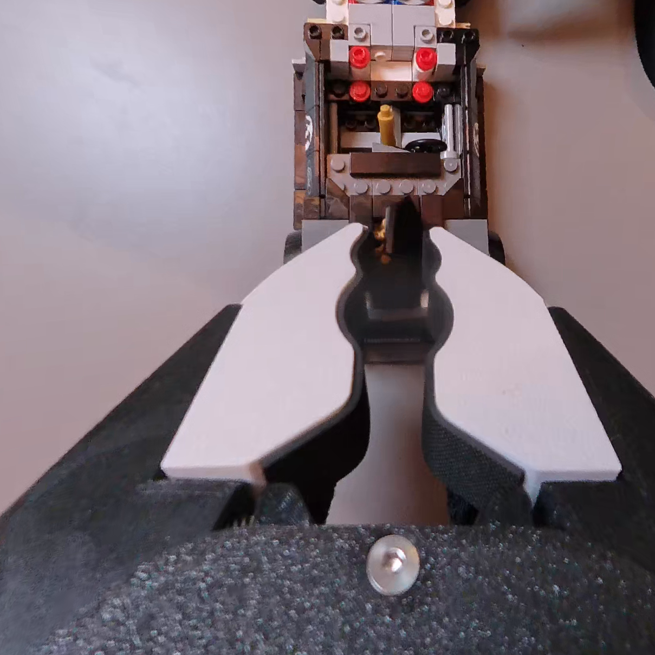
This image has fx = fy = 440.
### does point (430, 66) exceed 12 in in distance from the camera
no

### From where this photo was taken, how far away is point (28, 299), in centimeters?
approx. 18.7 cm

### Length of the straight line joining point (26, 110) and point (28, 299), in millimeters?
approx. 74 mm

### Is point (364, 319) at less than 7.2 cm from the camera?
no

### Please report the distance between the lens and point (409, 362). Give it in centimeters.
approx. 17.4 cm

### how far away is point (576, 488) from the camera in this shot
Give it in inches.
approx. 2.4 in

